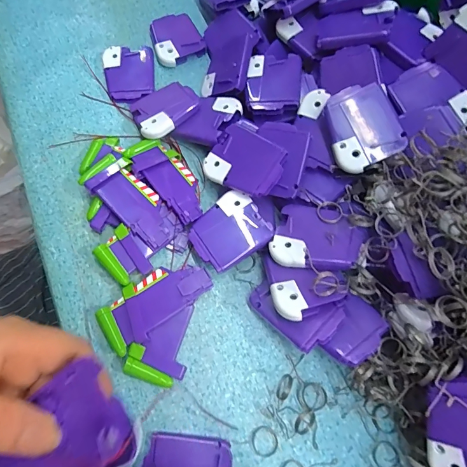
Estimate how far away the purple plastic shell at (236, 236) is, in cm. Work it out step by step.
Edge pixels: (203, 261), (268, 198)
Actual size ≈ 7.4 cm
Apparent size = √((268 - 203)² + (261 - 198)²) = 91 px
Focal length ≈ 360 px
Distance from the camera = focal length · actual size / apparent size = 360 · 7.4 / 91 = 29.3 cm
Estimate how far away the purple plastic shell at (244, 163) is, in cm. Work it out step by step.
Edge pixels: (217, 143), (275, 185)
Actual size ≈ 6.0 cm
Apparent size = √((275 - 217)² + (185 - 143)²) = 72 px
Distance from the camera = focal length · actual size / apparent size = 360 · 6.0 / 72 = 30.0 cm
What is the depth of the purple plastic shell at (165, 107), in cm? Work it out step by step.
Edge pixels: (137, 127), (194, 92)
Actual size ≈ 6.4 cm
Apparent size = √((194 - 137)² + (127 - 92)²) = 67 px
Distance from the camera = focal length · actual size / apparent size = 360 · 6.4 / 67 = 34.4 cm
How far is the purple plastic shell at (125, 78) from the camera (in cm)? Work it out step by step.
Edge pixels: (126, 47), (126, 103)
Actual size ≈ 5.7 cm
Apparent size = 103 - 47 = 56 px
Distance from the camera = focal length · actual size / apparent size = 360 · 5.7 / 56 = 36.6 cm
